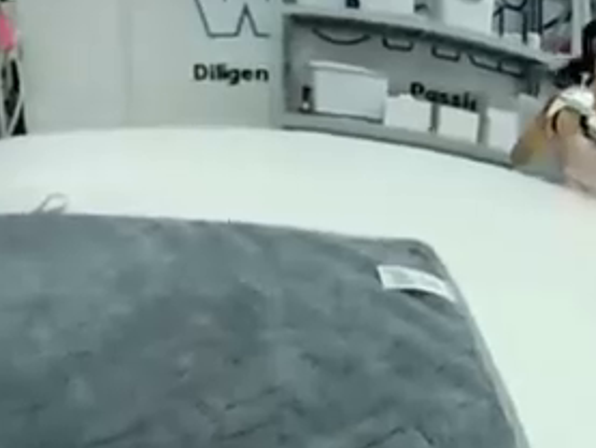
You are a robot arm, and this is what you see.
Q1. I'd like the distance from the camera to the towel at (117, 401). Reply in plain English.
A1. The photo places the towel at (117, 401) at a depth of 16.0 centimeters.

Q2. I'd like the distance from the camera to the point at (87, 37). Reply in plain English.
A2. The photo places the point at (87, 37) at a depth of 255.2 centimeters.

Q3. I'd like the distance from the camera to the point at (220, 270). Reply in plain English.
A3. The photo places the point at (220, 270) at a depth of 28.8 centimeters.

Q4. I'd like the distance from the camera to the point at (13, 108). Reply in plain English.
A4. The photo places the point at (13, 108) at a depth of 245.9 centimeters.

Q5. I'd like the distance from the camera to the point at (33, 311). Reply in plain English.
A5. The photo places the point at (33, 311) at a depth of 21.9 centimeters.

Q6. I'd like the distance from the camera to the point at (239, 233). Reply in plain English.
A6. The photo places the point at (239, 233) at a depth of 35.7 centimeters.

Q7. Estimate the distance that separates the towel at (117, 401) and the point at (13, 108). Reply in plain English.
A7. Straight-line distance, the towel at (117, 401) to the point at (13, 108): 297.0 centimeters.

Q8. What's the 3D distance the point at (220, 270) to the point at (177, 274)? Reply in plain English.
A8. In the real scene, the point at (220, 270) and the point at (177, 274) are separated by 2.8 centimeters, point to point.

